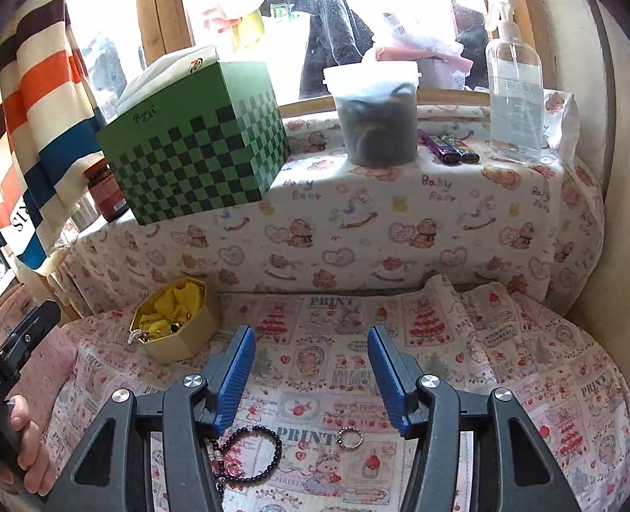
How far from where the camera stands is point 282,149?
29.5 centimetres

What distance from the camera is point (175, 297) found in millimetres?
335

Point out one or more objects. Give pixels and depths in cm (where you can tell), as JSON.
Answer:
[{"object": "ring", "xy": [349, 438]}, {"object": "patterned table", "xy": [502, 338], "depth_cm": 20.8}, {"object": "black bead bracelet", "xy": [249, 452]}, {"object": "spray bottle", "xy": [513, 106]}]

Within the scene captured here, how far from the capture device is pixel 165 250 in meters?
0.322

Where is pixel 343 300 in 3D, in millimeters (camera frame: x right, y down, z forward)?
(35, 54, 310)

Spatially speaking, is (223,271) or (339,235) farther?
(223,271)

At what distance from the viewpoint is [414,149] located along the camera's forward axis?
23.7cm

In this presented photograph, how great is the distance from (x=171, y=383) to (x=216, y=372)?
227mm

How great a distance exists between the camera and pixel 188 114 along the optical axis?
6.97 inches

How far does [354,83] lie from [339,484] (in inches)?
13.22

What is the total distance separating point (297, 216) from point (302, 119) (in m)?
0.148

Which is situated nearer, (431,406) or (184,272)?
(431,406)

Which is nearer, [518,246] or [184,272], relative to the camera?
[518,246]

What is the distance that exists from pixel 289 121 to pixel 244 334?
0.969 ft

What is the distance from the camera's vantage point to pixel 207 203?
23.9 centimetres

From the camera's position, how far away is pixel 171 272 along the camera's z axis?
1.150 feet

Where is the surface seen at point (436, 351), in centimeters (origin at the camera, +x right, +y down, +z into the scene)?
(11.9, 9.3, 22.2)

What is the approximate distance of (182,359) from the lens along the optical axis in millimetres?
264
